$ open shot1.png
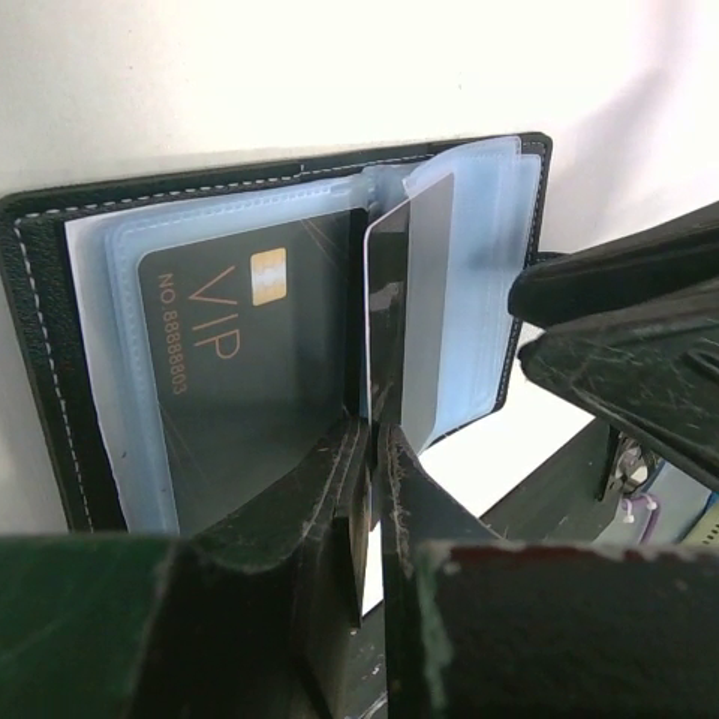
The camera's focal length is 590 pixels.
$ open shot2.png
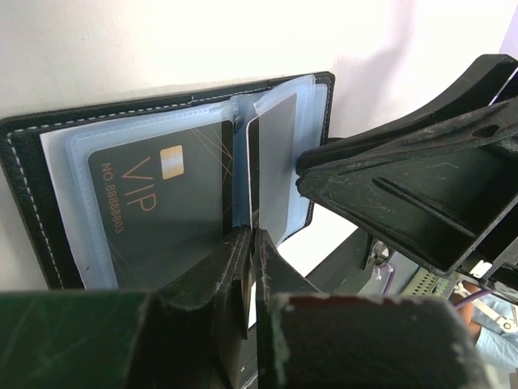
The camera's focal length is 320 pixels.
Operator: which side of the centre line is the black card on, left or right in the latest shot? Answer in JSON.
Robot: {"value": "left"}
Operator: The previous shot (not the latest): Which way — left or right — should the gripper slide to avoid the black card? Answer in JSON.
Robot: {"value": "right"}
